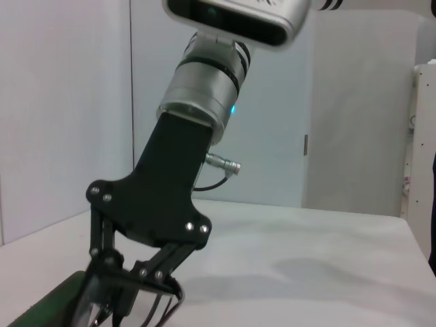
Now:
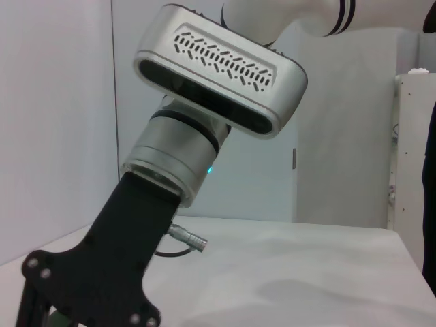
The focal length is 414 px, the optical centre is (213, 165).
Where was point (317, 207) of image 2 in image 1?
[329, 196]
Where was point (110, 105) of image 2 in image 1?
[126, 89]
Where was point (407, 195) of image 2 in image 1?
[421, 187]
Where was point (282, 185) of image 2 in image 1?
[293, 171]
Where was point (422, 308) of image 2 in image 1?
[423, 289]
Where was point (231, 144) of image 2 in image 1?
[244, 129]
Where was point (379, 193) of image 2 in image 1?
[393, 184]
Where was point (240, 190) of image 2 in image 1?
[251, 174]
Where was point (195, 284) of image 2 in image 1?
[204, 260]
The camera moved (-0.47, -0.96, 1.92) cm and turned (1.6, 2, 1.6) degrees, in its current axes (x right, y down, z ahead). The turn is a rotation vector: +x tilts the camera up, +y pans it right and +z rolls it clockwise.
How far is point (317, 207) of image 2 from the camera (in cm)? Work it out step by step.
Match in image 1: (329, 196)
Lens distortion: small
With the camera's turn undone = (329, 196) rotated by (-1.6, -2, -1.6) degrees = (315, 204)
Parallax in y = 204 − 207 = -3 px, too small to triangulate
Depth ≈ 197.1 cm
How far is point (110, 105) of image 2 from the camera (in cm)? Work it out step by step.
Match in image 1: (126, 89)
Lens distortion: small
With the camera's turn undone = (126, 89) rotated by (-1.6, -2, -1.6) degrees = (109, 103)
Parallax in y = 103 − 105 = -2 px, too small to triangulate
Depth ≈ 86.7 cm
